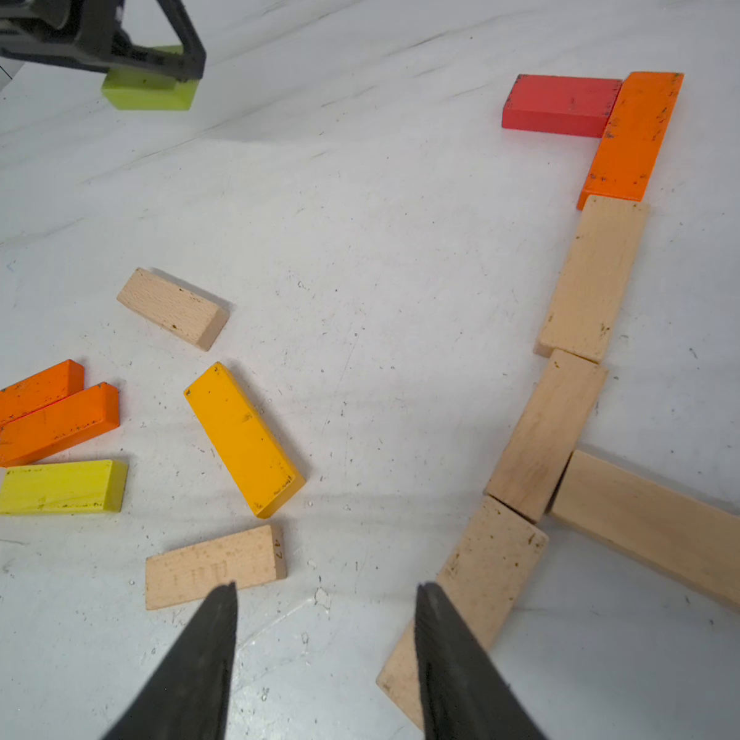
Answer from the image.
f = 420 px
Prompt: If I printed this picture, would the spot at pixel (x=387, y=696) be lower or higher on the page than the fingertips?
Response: lower

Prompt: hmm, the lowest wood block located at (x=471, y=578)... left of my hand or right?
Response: right

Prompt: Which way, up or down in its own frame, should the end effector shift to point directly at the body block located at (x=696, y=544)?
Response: down

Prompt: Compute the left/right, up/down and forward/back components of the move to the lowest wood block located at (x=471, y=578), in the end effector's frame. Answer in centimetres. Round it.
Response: right by 6 centimetres, down by 6 centimetres and forward by 6 centimetres

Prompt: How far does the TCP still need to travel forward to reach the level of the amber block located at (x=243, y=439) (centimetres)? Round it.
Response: 13 centimetres

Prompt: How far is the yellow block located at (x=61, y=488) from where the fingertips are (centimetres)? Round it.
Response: 23 centimetres

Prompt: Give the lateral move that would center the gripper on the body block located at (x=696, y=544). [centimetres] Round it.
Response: right by 14 centimetres

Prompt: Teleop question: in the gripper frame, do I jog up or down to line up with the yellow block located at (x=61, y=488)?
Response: down

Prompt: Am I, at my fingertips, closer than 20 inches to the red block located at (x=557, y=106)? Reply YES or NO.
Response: YES

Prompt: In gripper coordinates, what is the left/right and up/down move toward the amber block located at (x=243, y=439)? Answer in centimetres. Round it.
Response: left by 5 centimetres and down by 5 centimetres

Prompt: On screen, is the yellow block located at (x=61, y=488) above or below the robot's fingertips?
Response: above

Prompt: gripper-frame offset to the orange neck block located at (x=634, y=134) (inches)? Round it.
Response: right by 7 inches, up by 4 inches and forward by 8 inches

